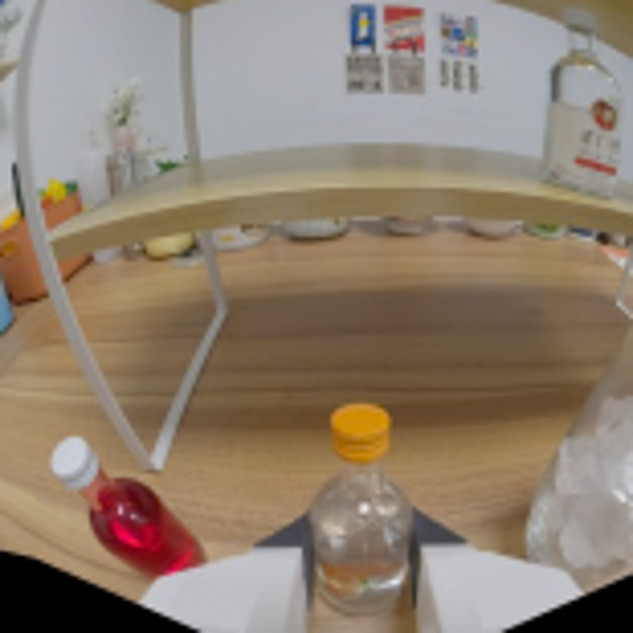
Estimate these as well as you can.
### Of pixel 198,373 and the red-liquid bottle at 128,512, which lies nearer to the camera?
The red-liquid bottle at 128,512 sits closer.

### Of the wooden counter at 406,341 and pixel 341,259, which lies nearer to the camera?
The wooden counter at 406,341 sits closer.

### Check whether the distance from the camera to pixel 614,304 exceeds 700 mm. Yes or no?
No.

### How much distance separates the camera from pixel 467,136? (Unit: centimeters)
Maybe 163.7 cm.

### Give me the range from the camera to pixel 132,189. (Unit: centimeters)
The depth is 18.9 cm.

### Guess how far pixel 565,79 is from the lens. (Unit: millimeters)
Somewhere near 94 mm.

